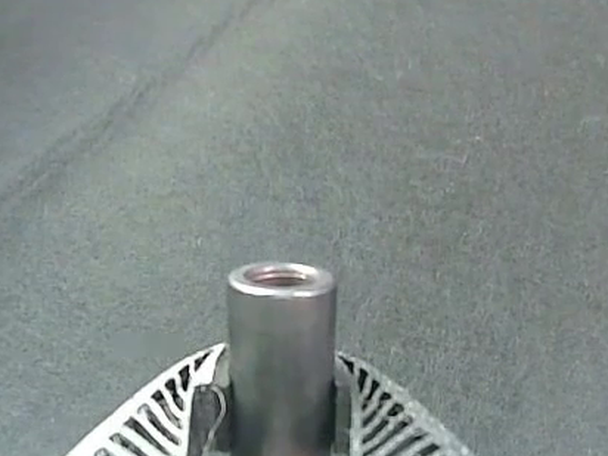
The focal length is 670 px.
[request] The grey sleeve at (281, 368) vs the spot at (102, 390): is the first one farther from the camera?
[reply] no
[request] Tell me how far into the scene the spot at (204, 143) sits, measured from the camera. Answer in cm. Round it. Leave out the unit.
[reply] 32
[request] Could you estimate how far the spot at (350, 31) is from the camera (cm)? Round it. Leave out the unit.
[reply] 38
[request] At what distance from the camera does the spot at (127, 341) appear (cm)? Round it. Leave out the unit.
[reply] 25
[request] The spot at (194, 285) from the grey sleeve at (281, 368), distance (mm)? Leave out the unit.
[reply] 156
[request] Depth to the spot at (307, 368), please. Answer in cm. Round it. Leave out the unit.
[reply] 12
